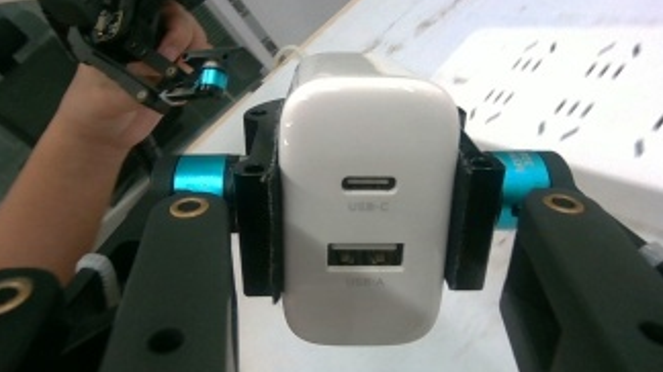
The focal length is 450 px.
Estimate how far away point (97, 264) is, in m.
0.07
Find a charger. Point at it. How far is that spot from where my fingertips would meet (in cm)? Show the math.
Where the fingertips would meet: pixel (349, 184), depth ≈ 11.2 cm
Charger: pixel (367, 193), depth ≈ 8.9 cm
Ahead = object depth − fingertip depth = 8.9 − 11.2 = -2.3 cm
Right of the fingertips ≈ 0.2 cm
Down from the fingertips ≈ 0.0 cm
Straight-line distance = √(ahead² + right² + down²) = √((-2.3)² + 0.2² + 0.0²) = 2.3 cm
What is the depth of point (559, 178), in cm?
9.1
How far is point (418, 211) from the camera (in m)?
0.09
